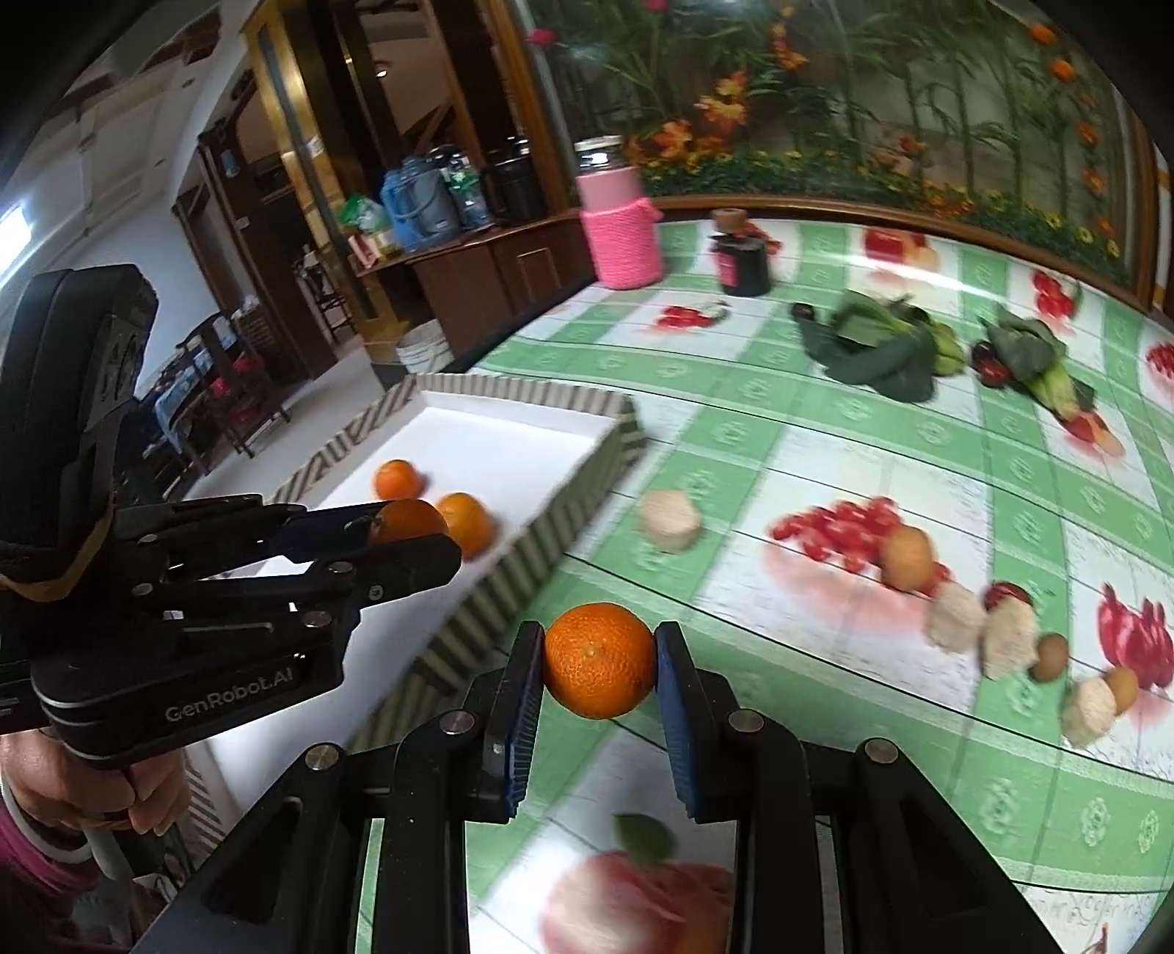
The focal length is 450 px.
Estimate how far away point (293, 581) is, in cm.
10.3
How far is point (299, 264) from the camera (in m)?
3.045
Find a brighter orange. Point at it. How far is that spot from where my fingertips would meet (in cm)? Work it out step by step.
Where the fingertips would meet: at (594, 646), depth ≈ 12.9 cm
Brighter orange: at (599, 659), depth ≈ 10.4 cm
Ahead = object depth - fingertip depth = 10.4 - 12.9 = -2.5 cm
Right of the fingertips ≈ 0.1 cm
Down from the fingertips ≈ -0.4 cm
Total distance = √(ahead² + right² + down²) = √((-2.5)² + 0.1² + (-0.4)²) = 2.5 cm
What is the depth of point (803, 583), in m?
0.186
